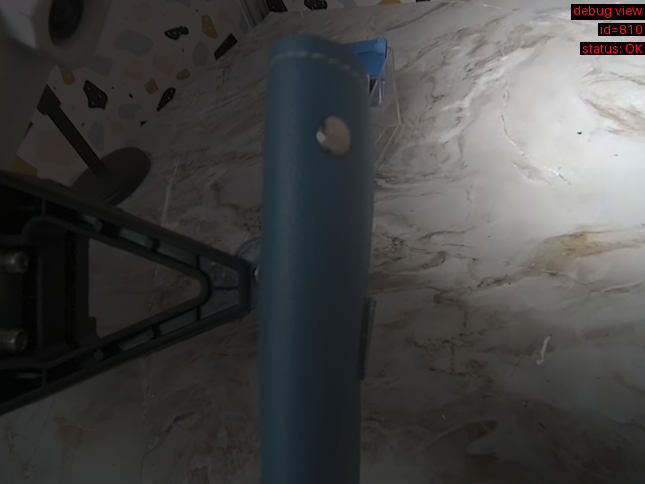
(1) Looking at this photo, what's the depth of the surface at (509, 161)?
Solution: About 14.6 inches.
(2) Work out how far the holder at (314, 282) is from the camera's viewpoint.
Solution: Close to 3.0 inches.
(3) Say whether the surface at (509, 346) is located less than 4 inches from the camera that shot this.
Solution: nope
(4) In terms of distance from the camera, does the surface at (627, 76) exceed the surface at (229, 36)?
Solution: nope
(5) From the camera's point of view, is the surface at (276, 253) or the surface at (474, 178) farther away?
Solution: The surface at (474, 178) is the more distant one.
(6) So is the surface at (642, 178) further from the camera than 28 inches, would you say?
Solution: nope
